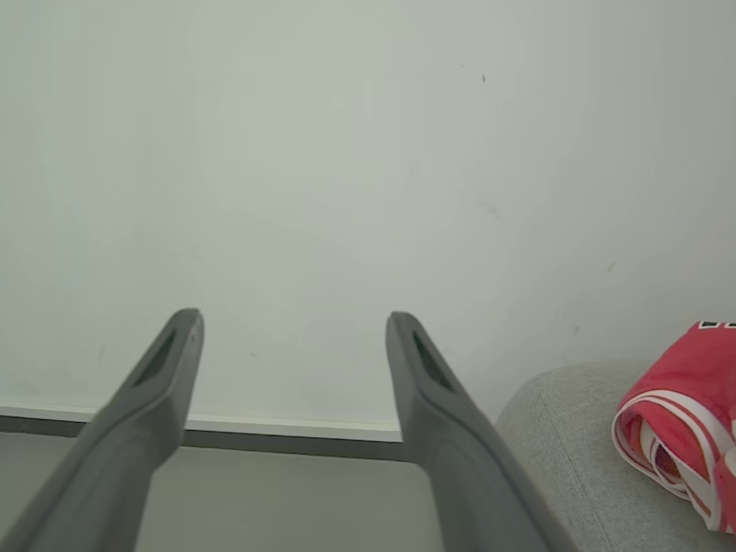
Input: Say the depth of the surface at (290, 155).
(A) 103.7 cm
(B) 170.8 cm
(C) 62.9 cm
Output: (C)
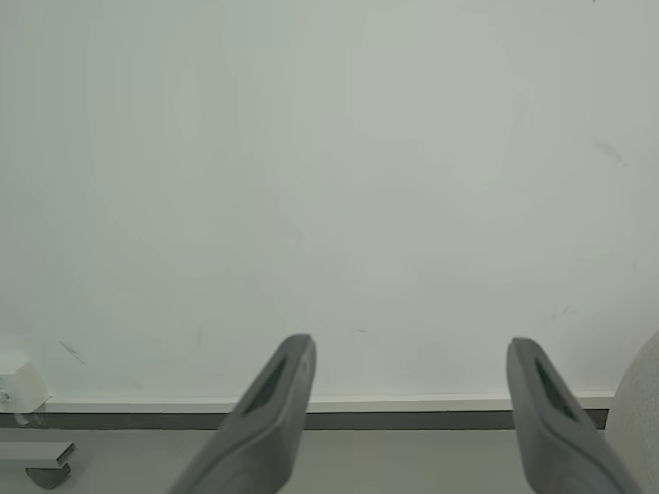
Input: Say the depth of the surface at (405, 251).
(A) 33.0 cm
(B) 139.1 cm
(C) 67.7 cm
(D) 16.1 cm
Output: (C)
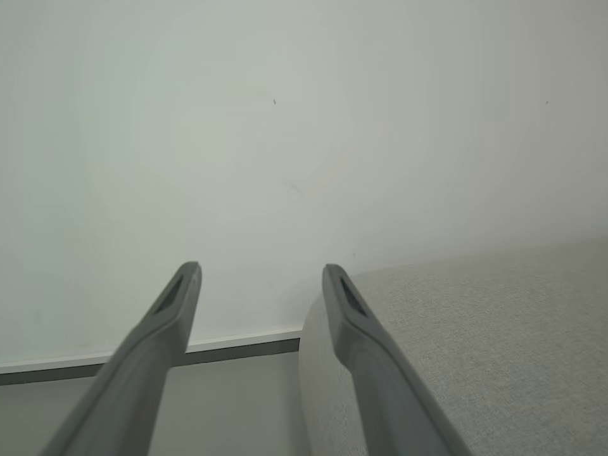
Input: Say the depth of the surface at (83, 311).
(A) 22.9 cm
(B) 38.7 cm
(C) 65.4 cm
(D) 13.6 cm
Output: (C)
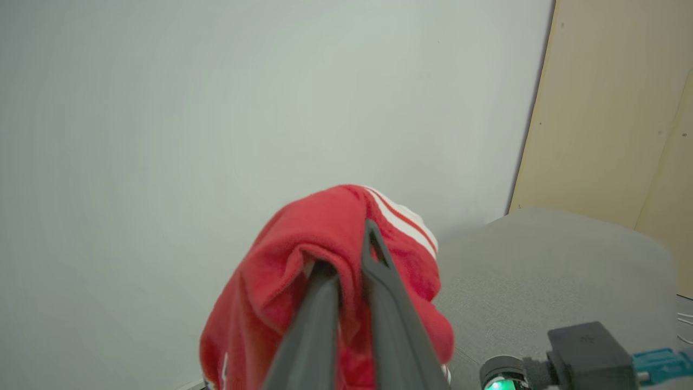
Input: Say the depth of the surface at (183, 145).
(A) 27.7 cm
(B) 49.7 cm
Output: (B)
